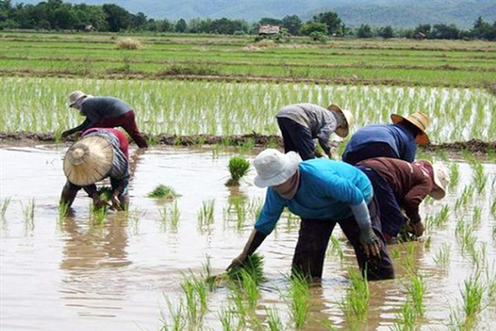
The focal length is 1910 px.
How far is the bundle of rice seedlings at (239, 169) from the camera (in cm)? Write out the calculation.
Edges: (236, 156), (236, 185)
True span ≈ 26.1 cm
Apparent span = 185 − 156 = 29 px
Depth = focal length × true span / apparent span = 1910 × 26.1 / 29 = 1719.0 cm
